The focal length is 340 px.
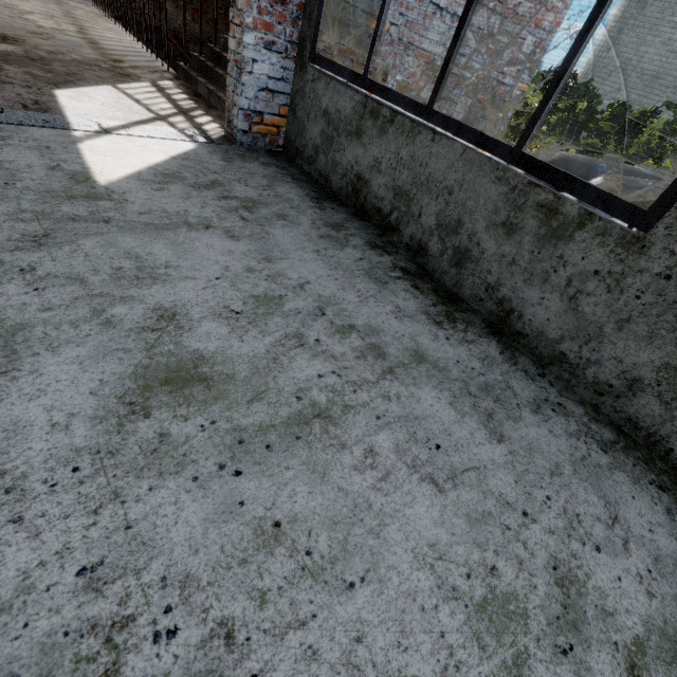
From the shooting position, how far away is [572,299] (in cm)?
185

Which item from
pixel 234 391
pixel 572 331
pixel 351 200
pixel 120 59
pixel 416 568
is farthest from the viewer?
pixel 120 59

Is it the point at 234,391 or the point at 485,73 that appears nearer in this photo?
the point at 234,391

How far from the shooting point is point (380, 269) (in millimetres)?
2354

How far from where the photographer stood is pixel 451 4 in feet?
11.9

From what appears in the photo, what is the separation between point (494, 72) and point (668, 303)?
468cm

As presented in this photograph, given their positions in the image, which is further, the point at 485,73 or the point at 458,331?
the point at 485,73

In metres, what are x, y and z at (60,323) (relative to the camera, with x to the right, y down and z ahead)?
(-1.09, -0.06, 1.33)

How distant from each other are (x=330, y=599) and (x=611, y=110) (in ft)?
82.7

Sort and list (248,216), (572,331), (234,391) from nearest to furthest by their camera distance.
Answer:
(234,391), (572,331), (248,216)

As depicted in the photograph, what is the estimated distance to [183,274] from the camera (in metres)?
1.74

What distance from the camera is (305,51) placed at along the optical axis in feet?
9.91

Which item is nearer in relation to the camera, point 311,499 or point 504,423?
point 311,499

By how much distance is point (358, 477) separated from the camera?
1.20 metres

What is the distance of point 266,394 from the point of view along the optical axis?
1.35 meters

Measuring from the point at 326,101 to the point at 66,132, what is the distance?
6.74 feet

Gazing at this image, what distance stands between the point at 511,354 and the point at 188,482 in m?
1.83

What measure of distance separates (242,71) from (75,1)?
25.2 feet

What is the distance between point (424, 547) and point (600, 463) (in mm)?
1066

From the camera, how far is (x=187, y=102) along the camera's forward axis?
3.97 m

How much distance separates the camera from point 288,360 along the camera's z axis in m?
1.51

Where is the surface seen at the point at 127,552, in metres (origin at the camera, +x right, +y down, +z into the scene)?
(-0.55, 0.56, 0.88)

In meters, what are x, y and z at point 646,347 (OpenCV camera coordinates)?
(1.51, 0.04, 1.65)
